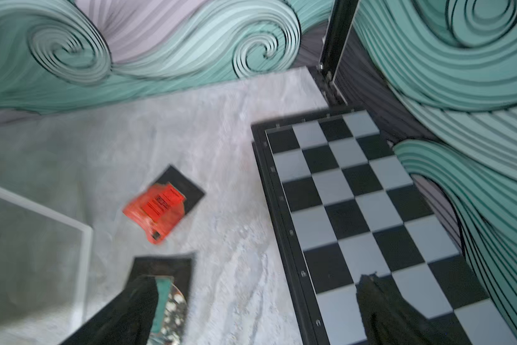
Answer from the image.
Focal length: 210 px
Q: in the gripper's frame, how should the end effector translate to align with the teal tea bag at (171, 293)?
Answer:
9.3 cm to the left and 13.8 cm down.
How far does the arm still need to advance before the fingertips are even with the red tea bag at (162, 208)?
Answer:
17.0 cm.
How much does the wrist need to advance for the fingertips to be even with the teal tea bag at (171, 293)?
Answer:
9.0 cm.
Is the gripper going to be short of the checkerboard at (354, 192) even after moving 23 cm in the direction it points?
Answer:
No.
Give the lateral move that would center the gripper on the red tea bag at (162, 208).
Answer:
12.6 cm to the left.
